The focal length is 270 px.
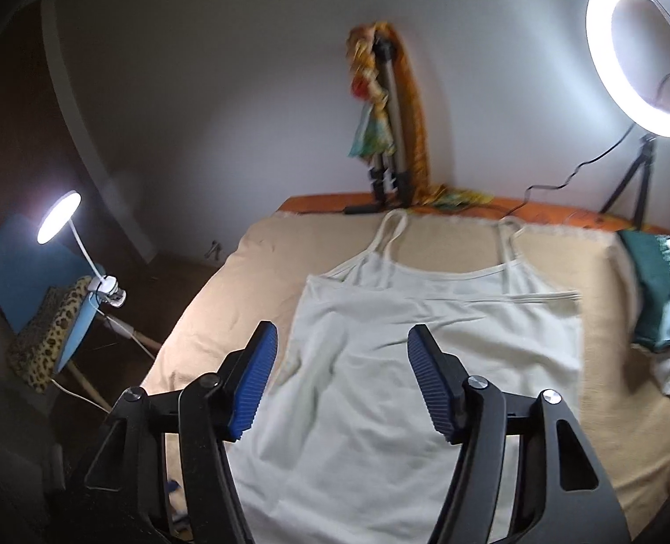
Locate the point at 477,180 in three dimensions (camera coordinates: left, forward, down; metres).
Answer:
(-0.274, 0.449, -0.172)

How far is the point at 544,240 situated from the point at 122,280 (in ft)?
5.947

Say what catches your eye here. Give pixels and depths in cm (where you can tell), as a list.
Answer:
- scarf-draped tripod (391, 113): 38.3 cm
- ring light (638, 56)
- clip lamp (60, 214)

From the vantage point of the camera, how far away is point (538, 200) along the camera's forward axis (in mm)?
405

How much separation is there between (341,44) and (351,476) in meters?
0.614

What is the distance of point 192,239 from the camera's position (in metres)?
1.087

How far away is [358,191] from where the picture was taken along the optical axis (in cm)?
58.4

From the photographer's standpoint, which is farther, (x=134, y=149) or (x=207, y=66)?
(x=134, y=149)

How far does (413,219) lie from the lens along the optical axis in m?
0.458

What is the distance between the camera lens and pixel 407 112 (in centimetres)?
38.4

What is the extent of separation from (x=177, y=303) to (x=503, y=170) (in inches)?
51.78

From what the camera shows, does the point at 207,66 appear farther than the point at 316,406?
Yes

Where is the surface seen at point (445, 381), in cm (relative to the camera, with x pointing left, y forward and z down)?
(-3.4, 7.4, 3.4)

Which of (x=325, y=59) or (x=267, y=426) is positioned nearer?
(x=267, y=426)

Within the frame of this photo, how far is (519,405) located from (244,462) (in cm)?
28.1

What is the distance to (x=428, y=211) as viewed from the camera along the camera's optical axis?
1.545ft

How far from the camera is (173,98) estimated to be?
22.94 inches

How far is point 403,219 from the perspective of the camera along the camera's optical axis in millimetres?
449
